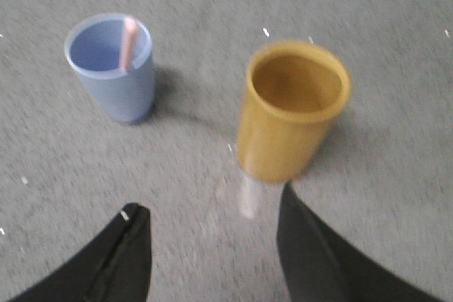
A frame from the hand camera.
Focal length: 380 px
### How far do I shift left or right to line up with the pale pink chopstick located at <131, 24>?
A) 6.8 cm left B) 6.8 cm right
A

### What's the depth of the pale pink chopstick located at <131, 24> in this frame?
A) 69.7 cm B) 32.6 cm
B

